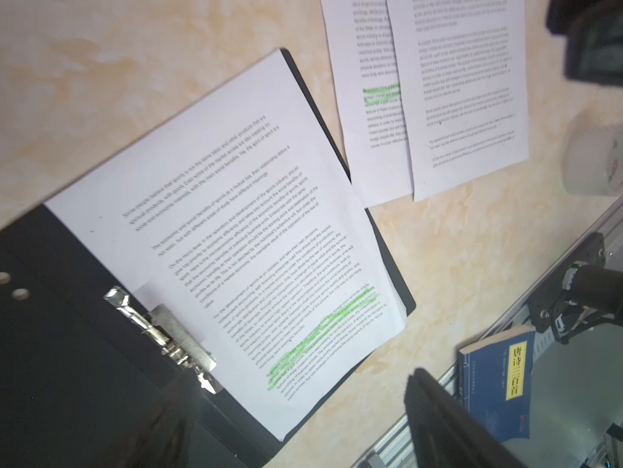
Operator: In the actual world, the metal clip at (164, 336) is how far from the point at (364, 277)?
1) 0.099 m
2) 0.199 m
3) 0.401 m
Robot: 2
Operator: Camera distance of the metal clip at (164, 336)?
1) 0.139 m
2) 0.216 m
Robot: 2
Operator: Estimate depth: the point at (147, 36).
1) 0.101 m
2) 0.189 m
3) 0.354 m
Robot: 2
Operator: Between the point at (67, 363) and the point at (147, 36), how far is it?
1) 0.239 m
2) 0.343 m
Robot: 1
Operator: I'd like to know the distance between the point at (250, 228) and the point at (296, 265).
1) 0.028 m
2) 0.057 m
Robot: 2
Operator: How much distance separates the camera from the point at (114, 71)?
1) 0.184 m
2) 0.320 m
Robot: 1
